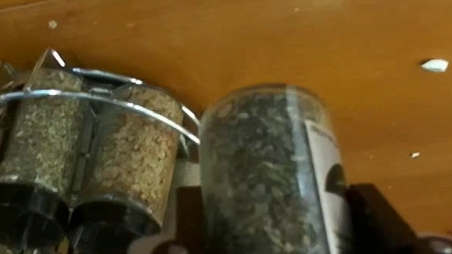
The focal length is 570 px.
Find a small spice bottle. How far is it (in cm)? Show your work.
Location: (23, 195)
Edges: (14, 247), (40, 98)
Apparent size = sqrt((40 - 14)^2 + (247 - 98)^2) = 151 px
True size: about 7.5 cm
Depth = focal length * true size / apparent size = 570 * 7.5 / 151 = 28.3 cm
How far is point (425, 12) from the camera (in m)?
0.28
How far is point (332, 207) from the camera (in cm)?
14.8
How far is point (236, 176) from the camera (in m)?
0.15
